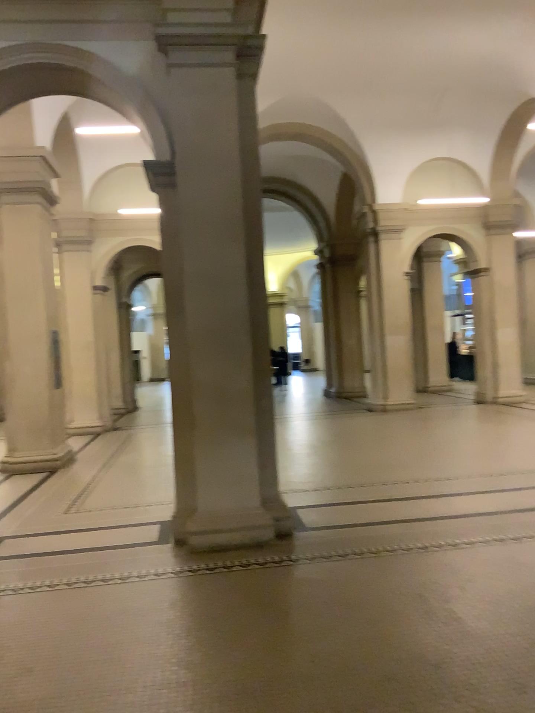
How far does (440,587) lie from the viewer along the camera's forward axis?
3691mm

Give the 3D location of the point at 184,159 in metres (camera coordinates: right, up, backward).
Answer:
(-0.68, 1.57, -4.88)

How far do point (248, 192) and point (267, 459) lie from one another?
222 centimetres

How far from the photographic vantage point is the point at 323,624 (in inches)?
131

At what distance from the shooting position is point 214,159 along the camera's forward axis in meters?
4.88

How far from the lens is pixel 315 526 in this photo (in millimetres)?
4973

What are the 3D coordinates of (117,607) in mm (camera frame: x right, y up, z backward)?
(-932, -1615, -3695)

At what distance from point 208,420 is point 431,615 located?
2.28 meters

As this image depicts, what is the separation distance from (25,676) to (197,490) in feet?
6.86

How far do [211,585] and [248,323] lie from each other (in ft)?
6.58

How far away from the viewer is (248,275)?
15.8 feet

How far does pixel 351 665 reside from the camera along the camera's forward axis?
2.89m

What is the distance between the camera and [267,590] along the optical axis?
381 centimetres

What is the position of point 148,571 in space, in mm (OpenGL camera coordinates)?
(-856, -1605, -4270)

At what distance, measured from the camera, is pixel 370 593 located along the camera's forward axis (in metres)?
3.67

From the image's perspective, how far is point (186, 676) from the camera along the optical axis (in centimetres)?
289

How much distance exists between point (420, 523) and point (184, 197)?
130 inches

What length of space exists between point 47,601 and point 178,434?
5.22ft
